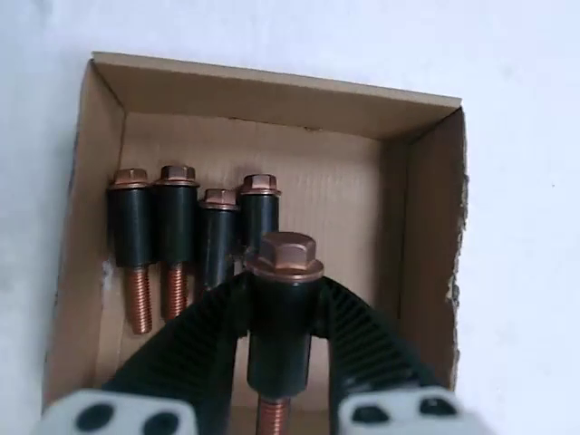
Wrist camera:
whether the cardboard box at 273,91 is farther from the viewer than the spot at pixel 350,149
no

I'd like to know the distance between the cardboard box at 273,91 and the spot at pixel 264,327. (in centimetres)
8.9

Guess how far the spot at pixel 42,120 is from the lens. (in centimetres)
18.5

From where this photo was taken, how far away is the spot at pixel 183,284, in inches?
7.3

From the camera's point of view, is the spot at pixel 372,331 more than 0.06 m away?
yes

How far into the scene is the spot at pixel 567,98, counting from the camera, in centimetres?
22.8

